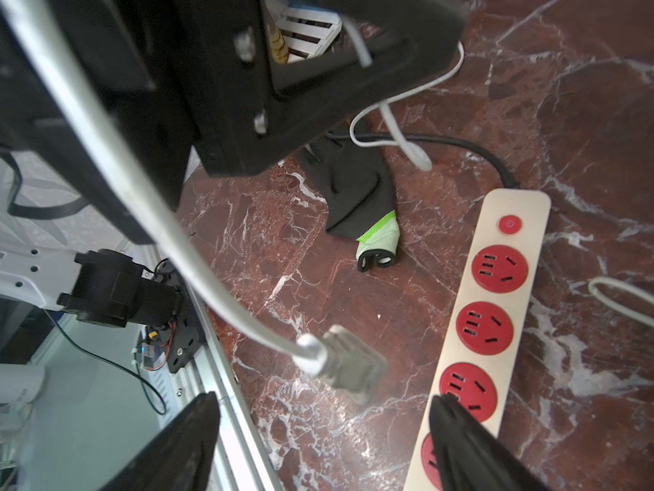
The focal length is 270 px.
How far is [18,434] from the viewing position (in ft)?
1.814

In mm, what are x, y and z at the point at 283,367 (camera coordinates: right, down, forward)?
(-51, 131, 316)

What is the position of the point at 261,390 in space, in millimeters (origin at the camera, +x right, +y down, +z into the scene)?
(-77, 157, 320)

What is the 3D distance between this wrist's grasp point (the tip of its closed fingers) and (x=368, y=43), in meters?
0.118

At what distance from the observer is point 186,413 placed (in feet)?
0.265

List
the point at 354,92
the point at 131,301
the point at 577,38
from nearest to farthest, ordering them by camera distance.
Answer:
1. the point at 354,92
2. the point at 577,38
3. the point at 131,301

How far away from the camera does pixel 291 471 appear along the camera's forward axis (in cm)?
27.0

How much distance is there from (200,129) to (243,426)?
32.8cm

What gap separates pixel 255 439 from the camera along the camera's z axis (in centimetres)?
30.1

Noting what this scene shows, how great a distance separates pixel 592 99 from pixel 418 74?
27.8cm

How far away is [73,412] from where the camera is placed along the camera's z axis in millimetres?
498

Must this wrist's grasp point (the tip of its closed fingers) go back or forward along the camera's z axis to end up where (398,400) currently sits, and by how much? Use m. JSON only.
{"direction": "forward", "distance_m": 0.151}

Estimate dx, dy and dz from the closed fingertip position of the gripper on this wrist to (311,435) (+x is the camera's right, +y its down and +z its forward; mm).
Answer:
(-14, 124, 179)

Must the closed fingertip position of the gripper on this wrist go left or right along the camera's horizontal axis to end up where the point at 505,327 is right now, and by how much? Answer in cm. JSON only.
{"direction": "right", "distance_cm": 13.0}

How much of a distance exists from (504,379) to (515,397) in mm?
31

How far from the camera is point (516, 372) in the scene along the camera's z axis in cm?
21.4

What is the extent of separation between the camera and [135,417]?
405mm

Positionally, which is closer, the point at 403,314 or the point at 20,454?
the point at 403,314

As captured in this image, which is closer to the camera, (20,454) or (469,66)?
(469,66)

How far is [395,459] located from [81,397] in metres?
0.587

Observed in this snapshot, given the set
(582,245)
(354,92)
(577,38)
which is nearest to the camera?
(354,92)

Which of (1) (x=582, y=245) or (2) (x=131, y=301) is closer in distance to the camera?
(1) (x=582, y=245)

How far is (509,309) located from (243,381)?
29.2 centimetres

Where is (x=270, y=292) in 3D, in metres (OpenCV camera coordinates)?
(-0.076, 0.059, 0.366)

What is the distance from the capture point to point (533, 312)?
22.2 centimetres

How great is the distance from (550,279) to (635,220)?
2.71 inches

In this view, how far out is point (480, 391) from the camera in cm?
19.6
